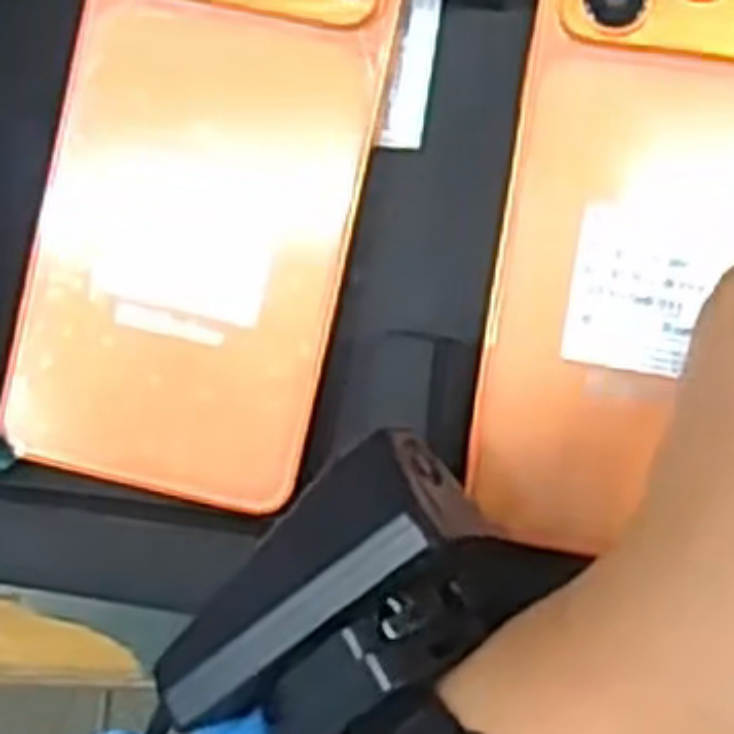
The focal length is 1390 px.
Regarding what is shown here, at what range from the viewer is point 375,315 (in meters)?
0.331

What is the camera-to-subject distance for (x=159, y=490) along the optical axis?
1.104 ft

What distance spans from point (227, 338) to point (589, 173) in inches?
3.66

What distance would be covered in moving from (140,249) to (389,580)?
0.114 m

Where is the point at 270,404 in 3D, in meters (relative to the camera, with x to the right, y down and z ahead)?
(-0.022, 0.009, 0.329)

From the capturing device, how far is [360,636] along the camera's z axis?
26.5cm

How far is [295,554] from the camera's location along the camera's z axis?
0.283m

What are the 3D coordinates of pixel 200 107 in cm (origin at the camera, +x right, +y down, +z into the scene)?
(-4.0, -6.2, 33.4)

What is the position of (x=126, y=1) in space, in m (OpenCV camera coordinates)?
(-0.057, -0.088, 0.335)

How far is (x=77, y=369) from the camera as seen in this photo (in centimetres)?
34.0

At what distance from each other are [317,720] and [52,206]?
146 mm

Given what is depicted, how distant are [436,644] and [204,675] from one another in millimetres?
49

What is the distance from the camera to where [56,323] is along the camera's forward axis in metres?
0.342

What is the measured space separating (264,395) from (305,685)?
0.081 metres

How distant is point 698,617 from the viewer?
23.8 centimetres

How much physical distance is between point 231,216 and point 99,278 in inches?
1.40

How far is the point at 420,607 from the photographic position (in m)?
0.269

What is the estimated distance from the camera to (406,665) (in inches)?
10.40
